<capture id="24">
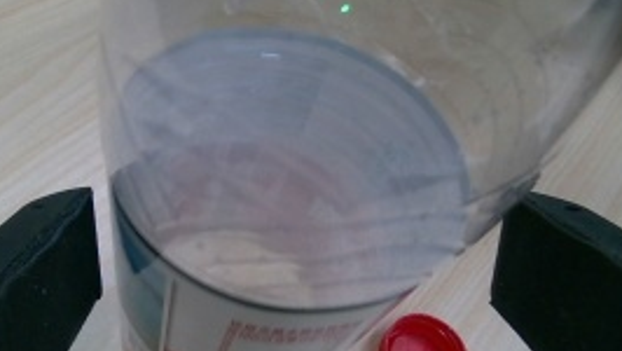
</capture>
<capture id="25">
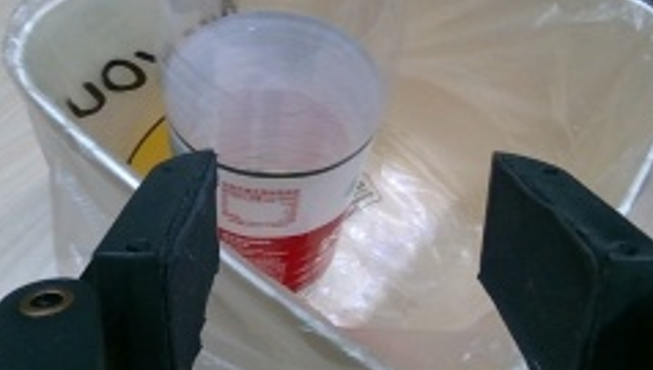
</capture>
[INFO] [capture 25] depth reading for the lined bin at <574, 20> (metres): 0.21
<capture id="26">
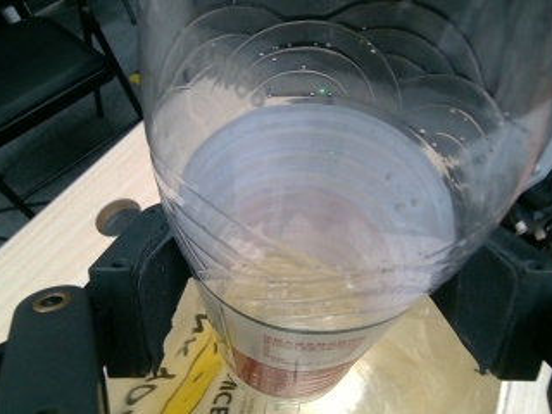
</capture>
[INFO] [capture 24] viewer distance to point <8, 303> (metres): 0.06
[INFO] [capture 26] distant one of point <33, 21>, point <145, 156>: point <33, 21>
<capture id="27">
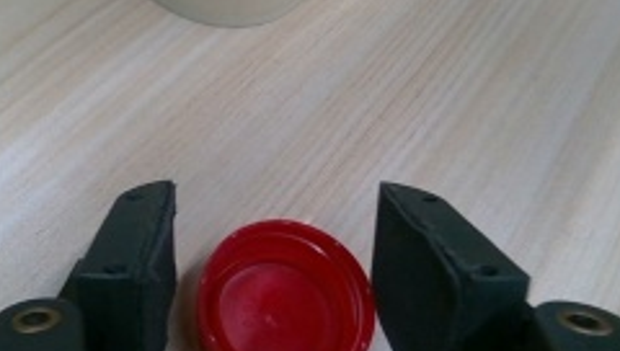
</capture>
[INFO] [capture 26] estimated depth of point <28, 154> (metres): 1.33
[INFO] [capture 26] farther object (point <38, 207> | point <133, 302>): point <38, 207>
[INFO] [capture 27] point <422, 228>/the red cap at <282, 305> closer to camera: point <422, 228>
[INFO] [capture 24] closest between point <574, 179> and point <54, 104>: point <54, 104>
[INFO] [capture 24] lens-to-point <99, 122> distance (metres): 0.24
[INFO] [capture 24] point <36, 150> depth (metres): 0.22
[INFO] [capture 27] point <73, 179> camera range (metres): 0.12
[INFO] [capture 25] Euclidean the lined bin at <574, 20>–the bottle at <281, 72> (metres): 0.13
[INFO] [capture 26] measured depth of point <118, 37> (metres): 1.80
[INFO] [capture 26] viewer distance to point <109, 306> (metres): 0.07
